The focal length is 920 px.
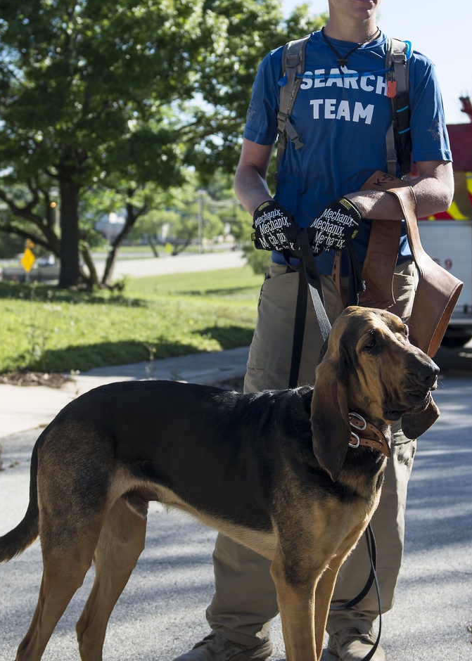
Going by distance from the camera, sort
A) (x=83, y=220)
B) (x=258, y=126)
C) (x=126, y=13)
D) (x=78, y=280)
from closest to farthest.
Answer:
(x=258, y=126) < (x=126, y=13) < (x=78, y=280) < (x=83, y=220)

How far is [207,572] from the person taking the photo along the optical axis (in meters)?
4.57

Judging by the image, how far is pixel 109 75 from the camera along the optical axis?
18.0 meters

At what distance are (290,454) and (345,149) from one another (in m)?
1.20

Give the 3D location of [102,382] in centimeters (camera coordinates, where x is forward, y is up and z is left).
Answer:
(962, -54, 140)

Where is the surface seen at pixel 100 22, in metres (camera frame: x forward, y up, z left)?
(18.33, 6.19, 2.71)

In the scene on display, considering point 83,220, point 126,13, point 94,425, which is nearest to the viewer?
point 94,425

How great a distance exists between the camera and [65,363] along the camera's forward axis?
10.7 meters

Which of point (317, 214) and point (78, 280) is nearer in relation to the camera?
point (317, 214)

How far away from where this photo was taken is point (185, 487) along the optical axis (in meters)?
2.97

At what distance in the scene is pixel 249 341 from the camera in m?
14.8

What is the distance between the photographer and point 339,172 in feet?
11.1

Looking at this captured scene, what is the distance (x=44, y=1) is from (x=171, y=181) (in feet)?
14.5

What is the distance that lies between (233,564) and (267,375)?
73 cm

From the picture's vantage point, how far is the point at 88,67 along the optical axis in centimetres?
1837

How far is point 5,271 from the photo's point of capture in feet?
139

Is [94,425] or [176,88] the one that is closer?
[94,425]

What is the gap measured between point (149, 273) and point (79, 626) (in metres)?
47.3

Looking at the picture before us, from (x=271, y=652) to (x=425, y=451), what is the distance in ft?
12.9

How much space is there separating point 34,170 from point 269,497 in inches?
694

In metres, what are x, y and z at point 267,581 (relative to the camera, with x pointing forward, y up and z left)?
(3.52, -0.96, -0.12)

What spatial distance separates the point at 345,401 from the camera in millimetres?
2673

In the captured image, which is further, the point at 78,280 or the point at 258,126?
the point at 78,280
